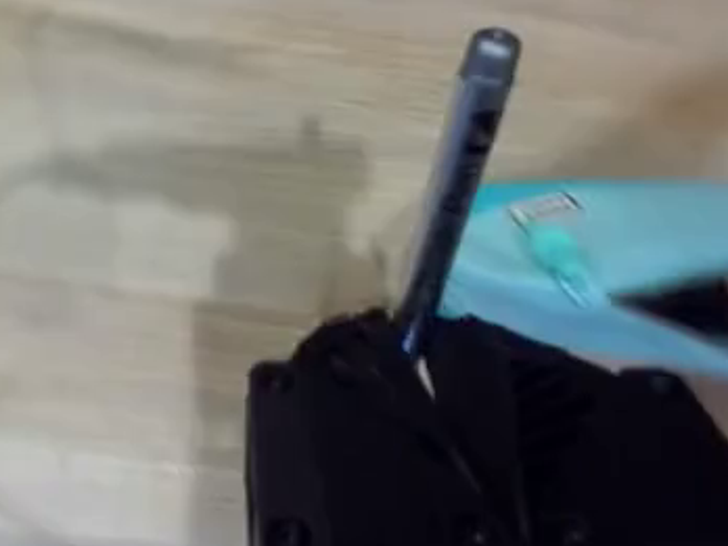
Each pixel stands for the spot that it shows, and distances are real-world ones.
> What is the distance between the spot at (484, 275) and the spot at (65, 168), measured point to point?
22.1 centimeters
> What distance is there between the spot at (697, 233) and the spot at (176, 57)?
26.4 centimeters
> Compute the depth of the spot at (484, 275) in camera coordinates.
36.8 centimeters
